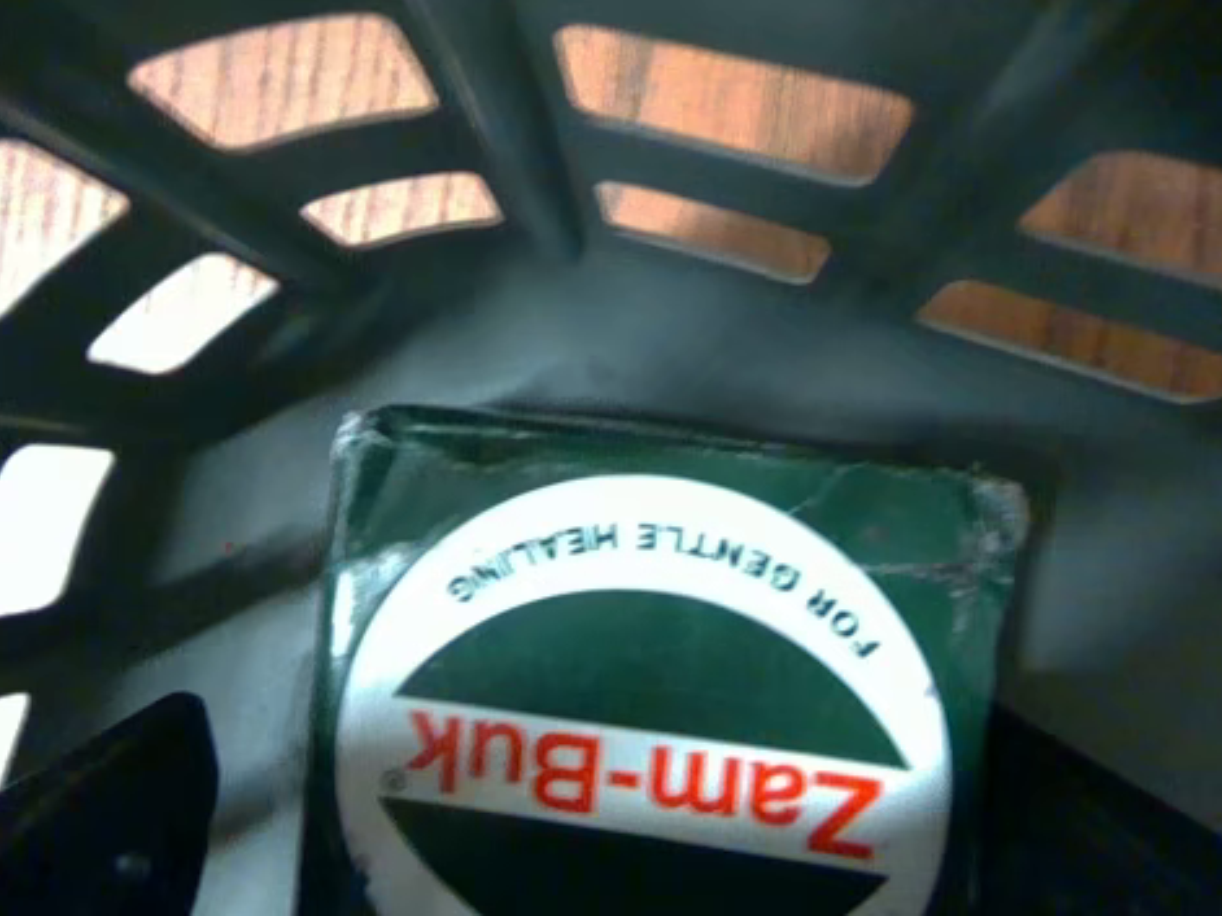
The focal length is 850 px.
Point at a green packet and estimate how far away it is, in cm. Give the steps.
Location: (665, 618)
Edge pixels: (319, 656), (989, 708)
Size in the image = sqrt((989 - 319)^2 + (708 - 656)^2) = 672 px
Actual size: about 6.2 cm
Distance from the camera = focal length * actual size / size in the image = 850 * 6.2 / 672 = 7.8 cm
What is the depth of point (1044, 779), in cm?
7.5
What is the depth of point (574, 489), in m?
0.079
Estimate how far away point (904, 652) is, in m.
0.075
